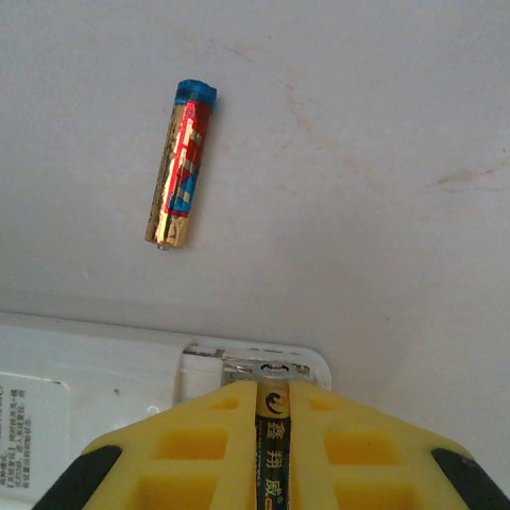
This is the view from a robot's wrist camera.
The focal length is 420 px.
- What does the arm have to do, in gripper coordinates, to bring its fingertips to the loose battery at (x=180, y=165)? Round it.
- 2 cm left, 5 cm up, 4 cm forward
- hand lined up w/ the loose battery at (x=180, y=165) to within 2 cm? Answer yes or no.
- no
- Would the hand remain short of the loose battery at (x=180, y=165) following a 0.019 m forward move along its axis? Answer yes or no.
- yes
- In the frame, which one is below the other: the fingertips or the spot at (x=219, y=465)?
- the spot at (x=219, y=465)
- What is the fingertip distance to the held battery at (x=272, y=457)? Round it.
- ~1 cm
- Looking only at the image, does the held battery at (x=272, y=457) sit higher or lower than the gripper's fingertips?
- lower
